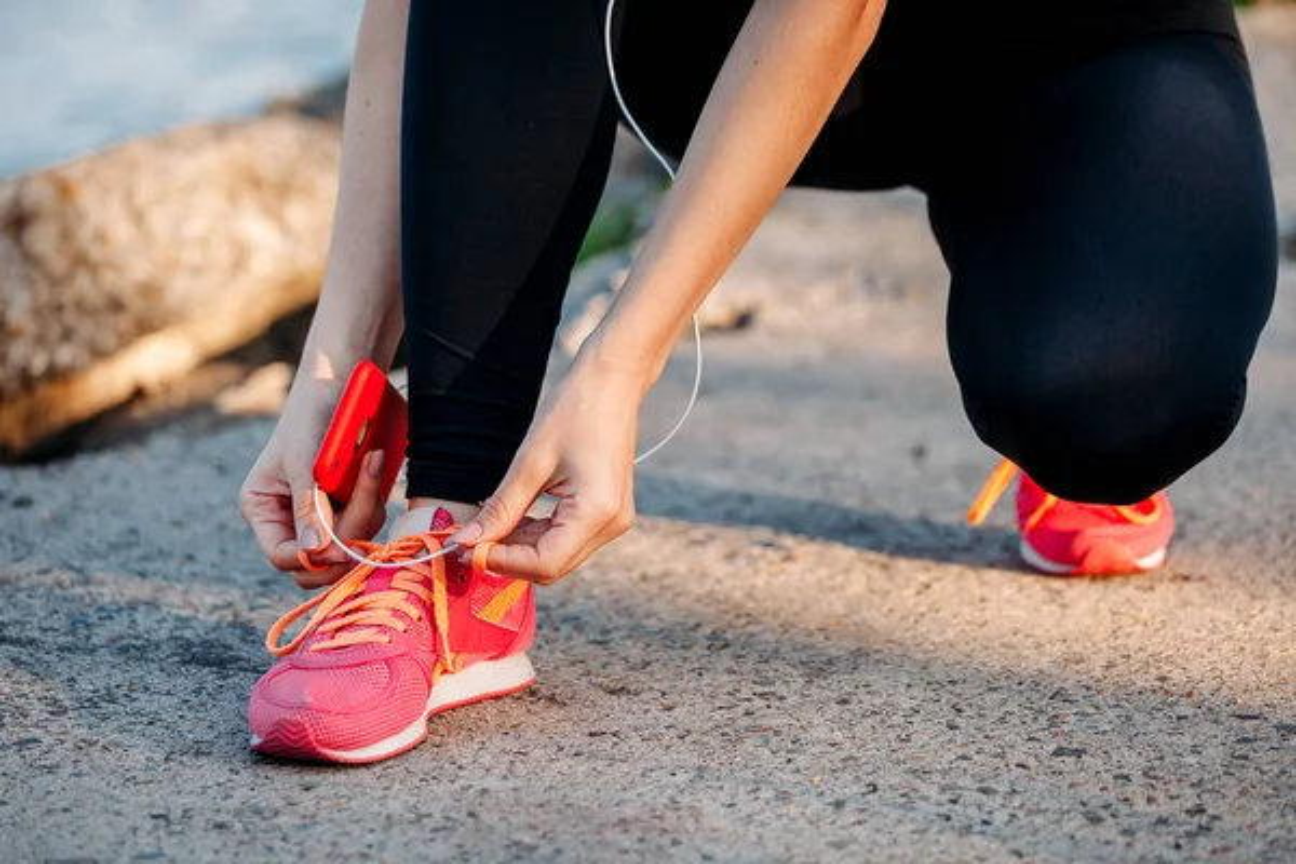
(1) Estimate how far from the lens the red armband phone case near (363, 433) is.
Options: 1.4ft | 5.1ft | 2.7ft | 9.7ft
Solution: 5.1ft
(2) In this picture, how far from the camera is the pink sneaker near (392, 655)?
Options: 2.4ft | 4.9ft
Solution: 4.9ft
